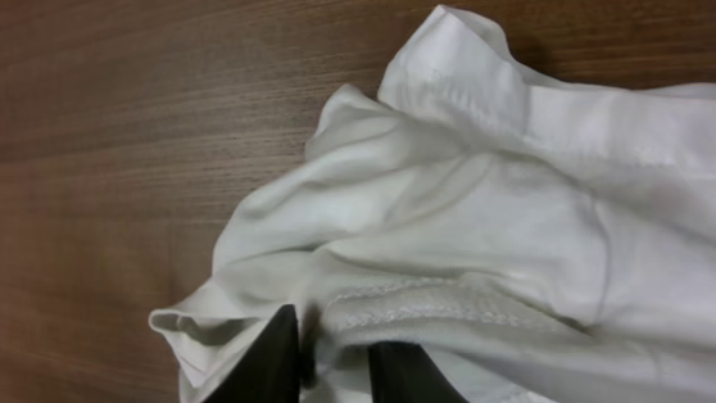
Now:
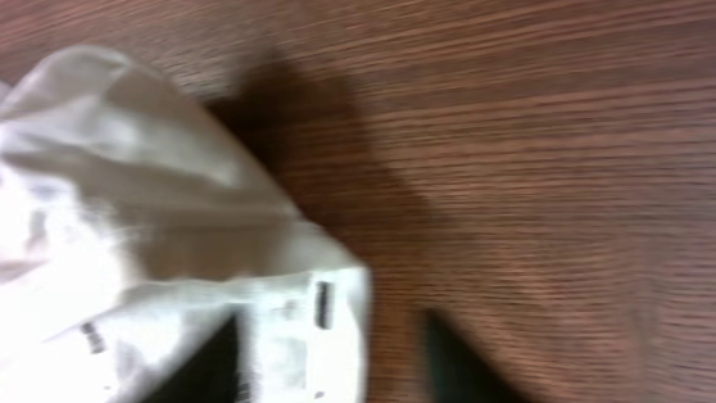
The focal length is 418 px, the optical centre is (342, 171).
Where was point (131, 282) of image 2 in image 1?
out of view
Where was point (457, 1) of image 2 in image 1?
out of view
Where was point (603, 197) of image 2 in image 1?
out of view
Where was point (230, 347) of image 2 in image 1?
on the gripper
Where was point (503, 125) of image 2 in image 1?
out of view
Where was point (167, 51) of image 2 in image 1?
out of view
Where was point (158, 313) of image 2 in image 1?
out of view
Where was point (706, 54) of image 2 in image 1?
out of view
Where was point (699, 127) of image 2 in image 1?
out of view
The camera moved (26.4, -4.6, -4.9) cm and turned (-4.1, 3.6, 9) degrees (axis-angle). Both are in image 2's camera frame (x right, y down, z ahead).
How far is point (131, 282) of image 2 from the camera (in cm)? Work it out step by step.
In image 1: out of view, so can't triangulate
Depth ≈ 8.9 cm
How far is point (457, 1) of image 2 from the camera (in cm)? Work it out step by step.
In image 1: out of view, so can't triangulate
Depth ≈ 13.2 cm
